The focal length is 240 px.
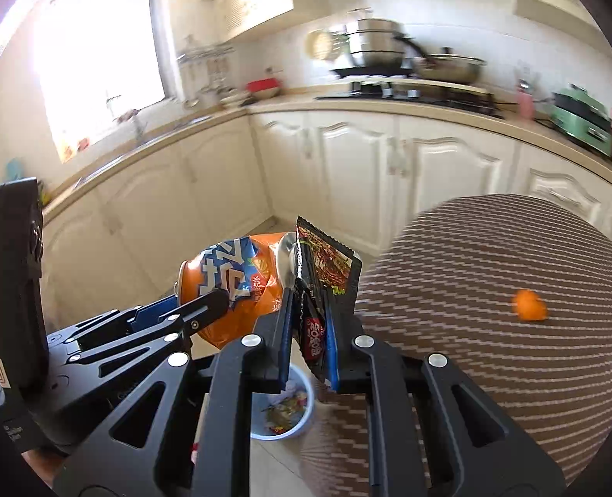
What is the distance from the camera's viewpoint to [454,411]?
0.043 meters

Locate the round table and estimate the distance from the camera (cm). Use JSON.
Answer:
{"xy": [481, 268], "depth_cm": 20.6}

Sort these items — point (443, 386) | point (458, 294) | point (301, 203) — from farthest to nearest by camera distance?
point (301, 203)
point (458, 294)
point (443, 386)

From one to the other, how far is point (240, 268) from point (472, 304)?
0.675ft

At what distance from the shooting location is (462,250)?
0.232 m

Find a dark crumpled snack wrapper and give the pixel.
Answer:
(326, 260)

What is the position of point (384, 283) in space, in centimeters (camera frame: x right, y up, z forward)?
(7.6, -3.5, 22.2)

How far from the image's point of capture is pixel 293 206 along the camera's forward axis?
134.0 cm

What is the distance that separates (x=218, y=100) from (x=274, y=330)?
1840mm

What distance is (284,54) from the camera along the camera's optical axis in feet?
4.263

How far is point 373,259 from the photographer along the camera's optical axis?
1138 millimetres

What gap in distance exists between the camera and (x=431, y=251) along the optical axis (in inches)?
9.52

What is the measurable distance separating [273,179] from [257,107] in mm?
424

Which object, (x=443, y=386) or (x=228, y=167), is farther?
(x=228, y=167)

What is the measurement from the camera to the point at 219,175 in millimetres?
1138

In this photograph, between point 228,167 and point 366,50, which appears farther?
point 228,167

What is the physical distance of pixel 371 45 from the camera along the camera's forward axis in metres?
0.692

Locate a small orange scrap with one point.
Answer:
(530,305)

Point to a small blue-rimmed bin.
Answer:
(311, 400)

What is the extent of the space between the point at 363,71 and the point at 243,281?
3.283 ft

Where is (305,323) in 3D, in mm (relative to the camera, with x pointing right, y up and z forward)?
(0, -34, 107)
